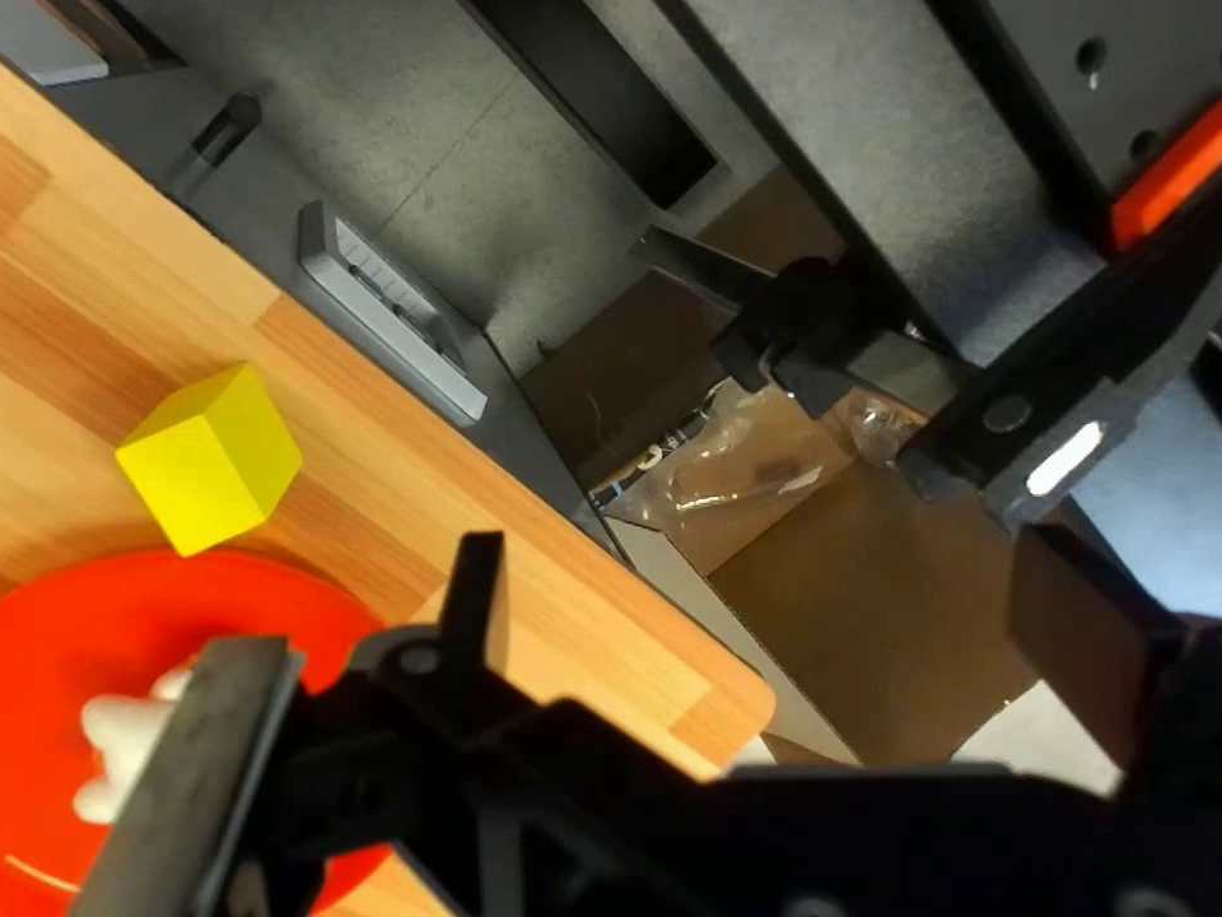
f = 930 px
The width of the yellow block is 52 mm.
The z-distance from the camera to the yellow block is 284 mm.
